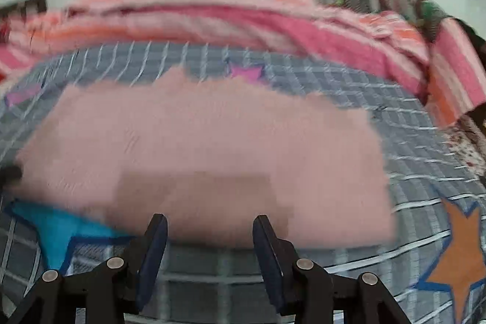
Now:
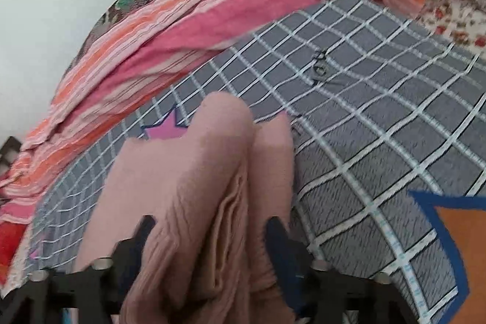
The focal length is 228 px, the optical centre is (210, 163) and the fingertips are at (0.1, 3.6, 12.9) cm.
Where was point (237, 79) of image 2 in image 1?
[322, 82]
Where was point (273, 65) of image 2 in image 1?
[349, 92]
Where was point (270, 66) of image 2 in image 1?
[347, 91]
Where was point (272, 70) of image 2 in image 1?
[347, 94]
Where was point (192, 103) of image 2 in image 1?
[279, 72]
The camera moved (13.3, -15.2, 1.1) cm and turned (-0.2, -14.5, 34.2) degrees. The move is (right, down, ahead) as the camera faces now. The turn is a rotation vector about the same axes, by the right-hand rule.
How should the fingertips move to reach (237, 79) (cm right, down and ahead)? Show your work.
Same point in image 1: (322, 82)
Lens distortion: too large to triangulate
Depth by eye ≈ 31.5 cm
Right of the camera ≈ 3.9 cm
Down from the camera ≈ -12.2 cm
From the fingertips = (right, down, depth) - fingertips = (3.9, -12.2, 31.5) - (0.1, 3.6, 12.9) = (3.8, -15.8, 18.6) cm
Is that point where the fingertips would close? no
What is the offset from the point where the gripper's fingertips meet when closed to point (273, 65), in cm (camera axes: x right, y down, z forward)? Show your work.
Same point in image 1: (349, 92)
Lens distortion: too large to triangulate
Depth by eye ≈ 28.0 cm
Right of the camera ≈ 8.6 cm
Down from the camera ≈ -13.3 cm
From the fingertips = (right, down, depth) - fingertips = (8.6, -13.3, 28.0) - (0.1, 3.6, 12.9) = (8.5, -16.9, 15.1) cm
Is that point where the fingertips would close? no
